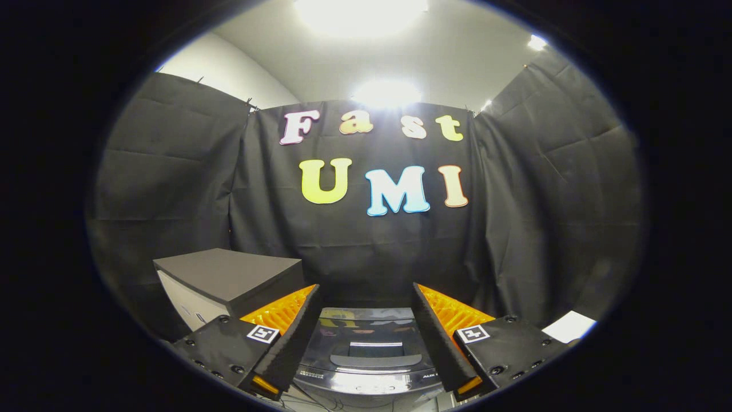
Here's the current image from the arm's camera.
From where this photo was taken, how far away is the black cloth wall located at (366, 257)? Answer in centimetres. Tell me briefly. -> About 100.9 cm from the camera.
Please report the distance between the lens and the surface at (468, 290). Answer in centimetres. Tell me briefly. -> Around 100.5 cm.
Report the depth value at the surface at (236, 186). Answer in centimetres. Tell me briefly. -> Looks like 95.9 cm.
Kindly provide the distance between the surface at (407, 142) and the black cloth wall located at (366, 257). Answer in centimetres. Answer in a sentence. -> I'd say 83.7 cm.
Guess how far the surface at (404, 205) is from the lens. Answer in centimetres. Tell me briefly. -> About 102.4 cm.
